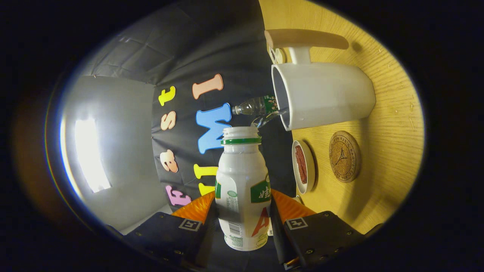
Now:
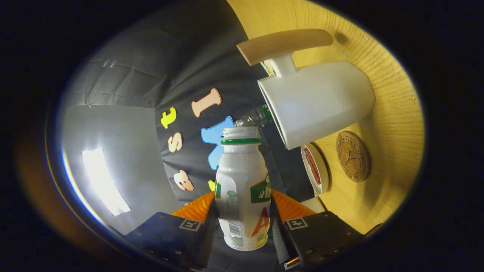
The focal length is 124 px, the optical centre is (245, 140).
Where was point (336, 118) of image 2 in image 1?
[338, 110]
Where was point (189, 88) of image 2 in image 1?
[194, 70]
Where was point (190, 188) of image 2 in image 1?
[174, 169]
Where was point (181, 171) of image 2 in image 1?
[168, 151]
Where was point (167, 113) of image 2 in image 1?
[166, 91]
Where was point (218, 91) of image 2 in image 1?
[221, 77]
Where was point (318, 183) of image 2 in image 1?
[303, 182]
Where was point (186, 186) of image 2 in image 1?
[170, 166]
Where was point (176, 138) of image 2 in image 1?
[170, 117]
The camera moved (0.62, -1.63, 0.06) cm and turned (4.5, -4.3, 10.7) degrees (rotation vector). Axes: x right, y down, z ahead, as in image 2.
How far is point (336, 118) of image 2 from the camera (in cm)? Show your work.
In image 1: (338, 110)
Lens distortion: too large to triangulate
Depth ≈ 6.8 cm
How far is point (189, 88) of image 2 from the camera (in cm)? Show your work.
In image 1: (194, 70)
Lens distortion: too large to triangulate
Depth ≈ 94.4 cm
